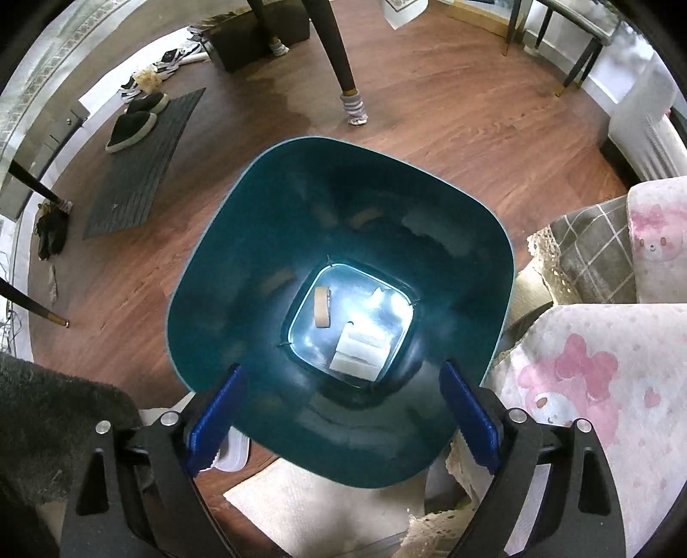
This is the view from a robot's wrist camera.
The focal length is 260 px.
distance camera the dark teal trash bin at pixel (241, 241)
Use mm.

approx. 227mm

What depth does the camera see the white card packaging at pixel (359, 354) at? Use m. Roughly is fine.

approx. 0.38m

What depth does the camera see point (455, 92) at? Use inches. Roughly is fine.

approx. 22in

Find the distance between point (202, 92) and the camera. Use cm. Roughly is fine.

approx. 63cm

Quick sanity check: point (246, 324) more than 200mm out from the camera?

yes

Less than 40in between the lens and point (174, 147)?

yes

